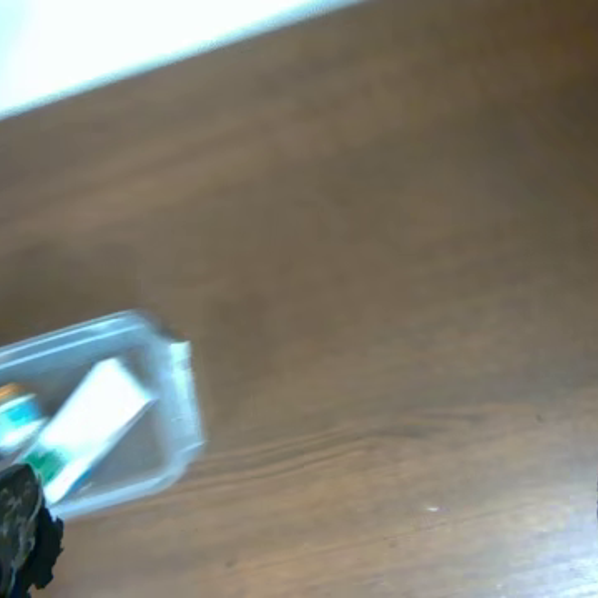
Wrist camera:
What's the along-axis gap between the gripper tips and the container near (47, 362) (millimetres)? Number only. 335
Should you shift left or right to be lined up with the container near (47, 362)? left
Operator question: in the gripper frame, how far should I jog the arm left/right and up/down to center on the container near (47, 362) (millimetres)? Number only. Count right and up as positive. [-225, -179]
